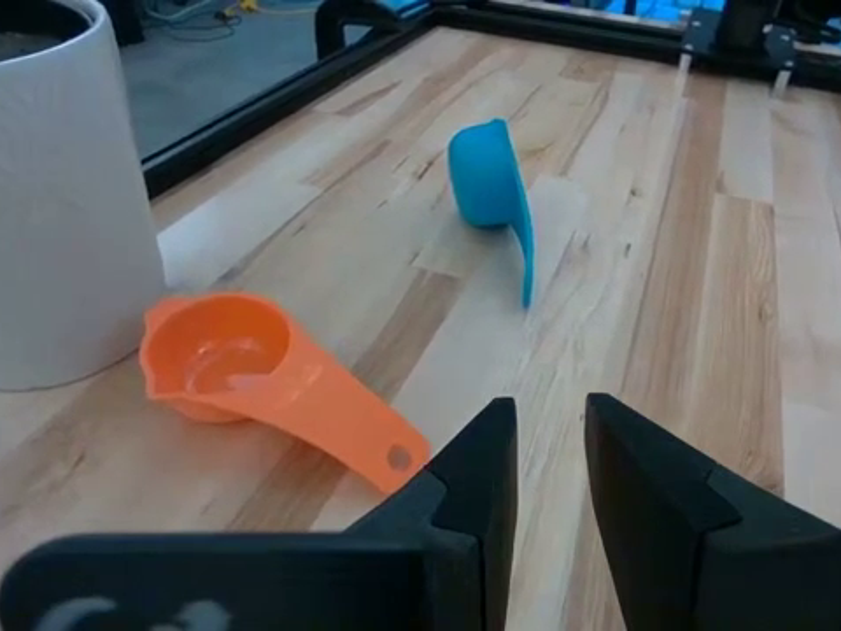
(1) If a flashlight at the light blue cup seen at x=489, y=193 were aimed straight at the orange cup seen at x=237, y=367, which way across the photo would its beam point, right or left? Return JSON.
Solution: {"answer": "left"}
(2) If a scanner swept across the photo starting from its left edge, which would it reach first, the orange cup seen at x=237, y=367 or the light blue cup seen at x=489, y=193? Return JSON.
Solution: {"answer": "the orange cup"}
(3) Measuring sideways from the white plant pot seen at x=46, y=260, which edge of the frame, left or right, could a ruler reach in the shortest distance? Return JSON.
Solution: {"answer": "left"}
